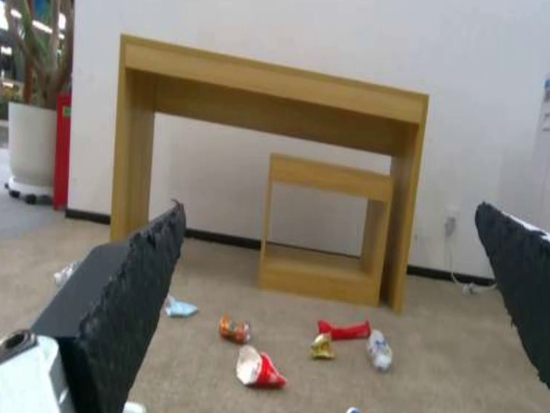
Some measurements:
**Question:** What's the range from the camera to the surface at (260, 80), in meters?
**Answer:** 1.540 m

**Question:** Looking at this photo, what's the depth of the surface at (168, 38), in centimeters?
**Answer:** 212.3 cm

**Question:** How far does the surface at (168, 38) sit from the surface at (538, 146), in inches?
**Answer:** 81.9 in

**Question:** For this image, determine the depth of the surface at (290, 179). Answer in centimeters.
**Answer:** 159.0 cm

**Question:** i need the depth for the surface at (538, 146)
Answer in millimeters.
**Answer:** 1758 mm

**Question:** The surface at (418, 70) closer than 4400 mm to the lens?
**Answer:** yes

